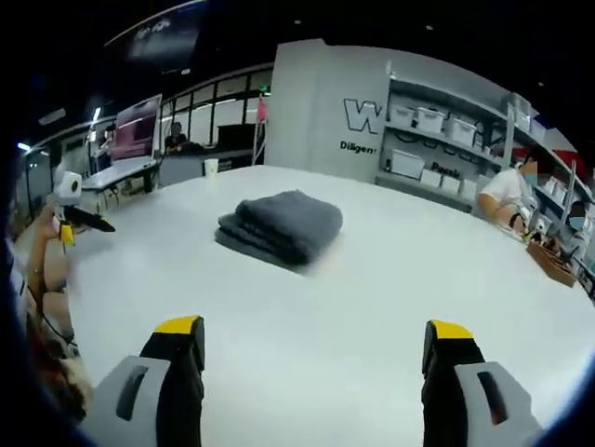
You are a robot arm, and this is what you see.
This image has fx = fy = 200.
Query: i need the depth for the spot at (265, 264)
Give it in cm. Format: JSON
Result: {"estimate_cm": 31.1}
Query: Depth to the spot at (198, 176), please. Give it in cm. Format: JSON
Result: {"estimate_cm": 208.0}
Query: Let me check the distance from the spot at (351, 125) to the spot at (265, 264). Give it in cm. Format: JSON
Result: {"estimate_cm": 264.9}
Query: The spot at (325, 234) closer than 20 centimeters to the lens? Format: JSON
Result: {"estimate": false}
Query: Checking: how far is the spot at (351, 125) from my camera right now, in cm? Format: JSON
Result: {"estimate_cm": 237.5}
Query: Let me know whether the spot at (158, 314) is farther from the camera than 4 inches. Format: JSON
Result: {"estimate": true}
